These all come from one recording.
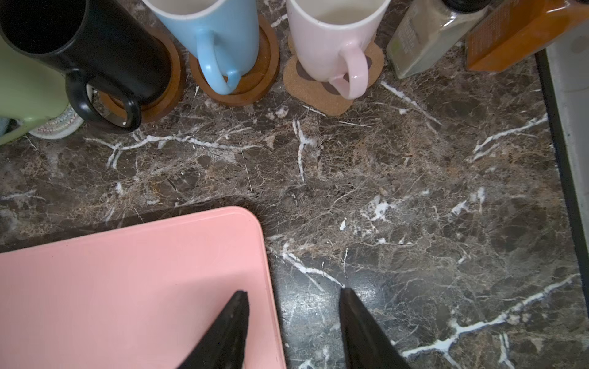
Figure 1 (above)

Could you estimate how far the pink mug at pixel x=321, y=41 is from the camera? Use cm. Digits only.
15.6
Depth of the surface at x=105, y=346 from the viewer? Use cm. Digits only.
25.3
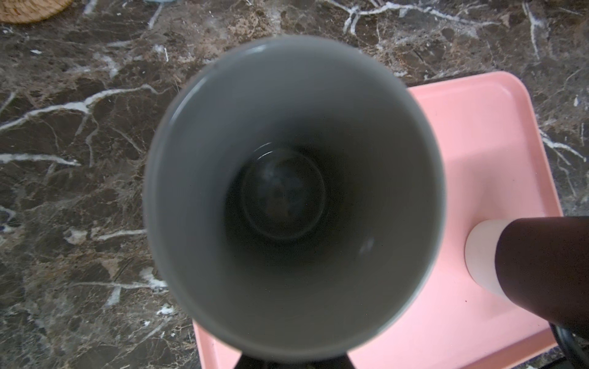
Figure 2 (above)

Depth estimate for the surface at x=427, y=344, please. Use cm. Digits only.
20.0
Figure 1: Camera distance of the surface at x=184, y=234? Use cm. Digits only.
25.1
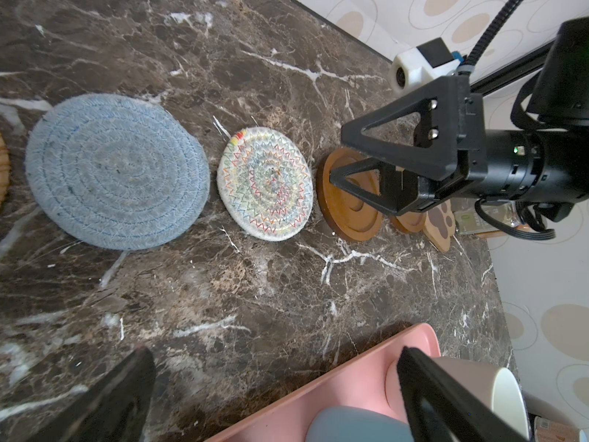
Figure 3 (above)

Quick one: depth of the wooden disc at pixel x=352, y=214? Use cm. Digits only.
29.9
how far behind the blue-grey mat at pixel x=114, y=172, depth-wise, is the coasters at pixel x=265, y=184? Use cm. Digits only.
7.5
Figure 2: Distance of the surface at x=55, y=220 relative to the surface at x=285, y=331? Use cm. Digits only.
22.0
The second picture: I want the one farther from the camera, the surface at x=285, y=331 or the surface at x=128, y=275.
surface at x=128, y=275
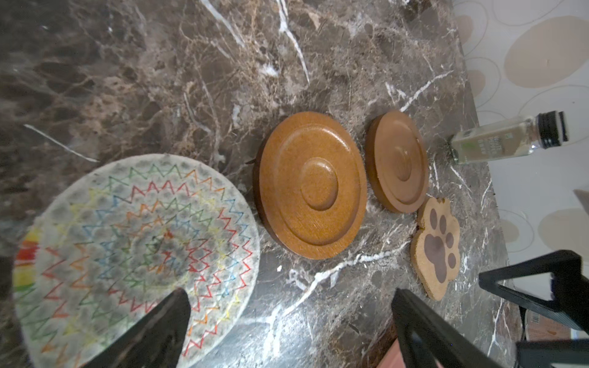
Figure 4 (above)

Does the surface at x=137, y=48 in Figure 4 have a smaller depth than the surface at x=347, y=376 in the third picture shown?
Yes
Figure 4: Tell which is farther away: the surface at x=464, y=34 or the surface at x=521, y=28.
surface at x=464, y=34
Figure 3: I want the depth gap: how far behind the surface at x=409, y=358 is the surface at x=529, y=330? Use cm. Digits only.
51.0
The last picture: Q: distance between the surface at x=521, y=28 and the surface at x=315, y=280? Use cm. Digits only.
58.5
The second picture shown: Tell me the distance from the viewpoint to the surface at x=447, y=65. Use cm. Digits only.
23.3
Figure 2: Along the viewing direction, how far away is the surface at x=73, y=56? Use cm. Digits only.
18.1
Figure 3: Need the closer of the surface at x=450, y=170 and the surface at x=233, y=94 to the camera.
surface at x=450, y=170
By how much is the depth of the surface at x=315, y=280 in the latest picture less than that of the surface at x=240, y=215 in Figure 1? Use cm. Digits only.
8.0
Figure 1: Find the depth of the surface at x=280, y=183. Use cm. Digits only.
25.0
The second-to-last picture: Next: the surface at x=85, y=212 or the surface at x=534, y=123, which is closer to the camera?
surface at x=85, y=212
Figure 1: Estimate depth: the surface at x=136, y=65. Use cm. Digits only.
20.6
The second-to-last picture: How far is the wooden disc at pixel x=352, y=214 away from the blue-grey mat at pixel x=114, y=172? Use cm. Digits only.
23.6
